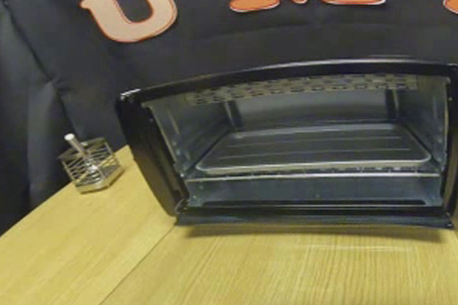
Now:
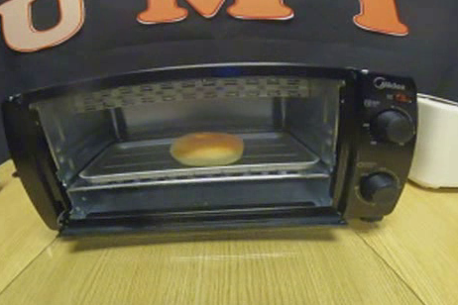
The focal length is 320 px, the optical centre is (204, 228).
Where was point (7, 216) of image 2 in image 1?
[129, 199]
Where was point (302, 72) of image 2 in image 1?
[406, 69]
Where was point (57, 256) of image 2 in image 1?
[172, 241]
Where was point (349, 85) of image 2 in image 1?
[454, 83]
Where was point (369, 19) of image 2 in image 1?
[457, 4]
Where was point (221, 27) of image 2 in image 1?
[316, 12]
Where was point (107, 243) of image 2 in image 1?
[221, 230]
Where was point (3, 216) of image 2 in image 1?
[125, 199]
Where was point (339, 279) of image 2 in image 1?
[435, 283]
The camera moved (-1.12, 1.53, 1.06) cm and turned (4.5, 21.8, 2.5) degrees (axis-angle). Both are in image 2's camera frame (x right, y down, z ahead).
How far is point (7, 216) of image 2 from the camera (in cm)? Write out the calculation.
Same point in image 1: (129, 199)
Lens distortion: too large to triangulate
Depth ~ 43.6 cm
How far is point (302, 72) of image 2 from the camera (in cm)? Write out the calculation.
Same point in image 1: (406, 69)
Lens distortion: too large to triangulate
Depth ~ 22.2 cm
